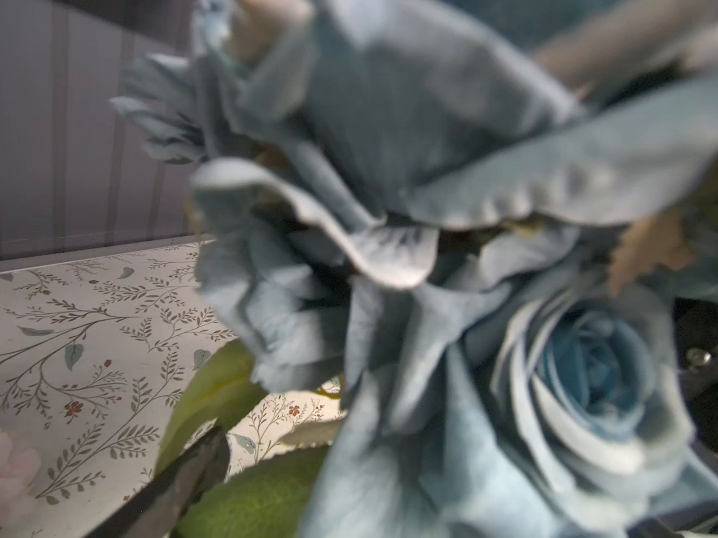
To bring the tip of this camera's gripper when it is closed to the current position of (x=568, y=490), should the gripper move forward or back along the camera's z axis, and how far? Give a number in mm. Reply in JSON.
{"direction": "back", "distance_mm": 43}

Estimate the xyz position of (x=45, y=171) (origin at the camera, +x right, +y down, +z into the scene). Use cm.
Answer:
(-36.5, -10.8, 37.5)

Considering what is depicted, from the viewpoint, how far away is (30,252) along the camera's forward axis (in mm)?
410

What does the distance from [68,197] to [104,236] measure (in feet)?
0.238

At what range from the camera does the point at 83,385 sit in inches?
12.51

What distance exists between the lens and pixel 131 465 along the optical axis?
287mm

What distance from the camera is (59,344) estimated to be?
1.103ft

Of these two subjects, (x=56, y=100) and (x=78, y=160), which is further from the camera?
(x=78, y=160)

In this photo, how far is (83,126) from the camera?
1.228ft

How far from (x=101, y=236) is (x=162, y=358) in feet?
0.735

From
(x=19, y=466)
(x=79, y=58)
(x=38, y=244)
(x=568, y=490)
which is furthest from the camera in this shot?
(x=38, y=244)

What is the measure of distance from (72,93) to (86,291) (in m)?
0.213

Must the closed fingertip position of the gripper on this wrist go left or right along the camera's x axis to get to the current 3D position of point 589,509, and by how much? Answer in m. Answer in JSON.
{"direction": "right", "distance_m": 0.037}

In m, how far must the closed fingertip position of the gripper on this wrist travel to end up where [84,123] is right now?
0.478

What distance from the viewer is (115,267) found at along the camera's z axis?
17.30 inches

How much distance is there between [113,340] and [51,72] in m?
0.272

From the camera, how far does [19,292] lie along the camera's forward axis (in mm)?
359

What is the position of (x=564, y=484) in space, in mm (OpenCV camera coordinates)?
(37, 36, 52)

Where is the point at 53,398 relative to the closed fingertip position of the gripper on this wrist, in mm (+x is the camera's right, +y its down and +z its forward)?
(-291, 63, 204)

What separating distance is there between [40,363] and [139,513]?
369mm

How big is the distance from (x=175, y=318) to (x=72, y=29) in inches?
12.15

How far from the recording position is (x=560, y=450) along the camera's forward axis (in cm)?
5.3

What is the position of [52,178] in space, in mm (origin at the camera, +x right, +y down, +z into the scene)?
(-366, -102, 383)

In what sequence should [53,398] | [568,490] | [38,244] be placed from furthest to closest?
1. [38,244]
2. [53,398]
3. [568,490]

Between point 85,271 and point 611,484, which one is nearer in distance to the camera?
point 611,484

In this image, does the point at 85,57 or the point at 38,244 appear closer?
the point at 85,57

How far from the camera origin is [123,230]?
0.484 m
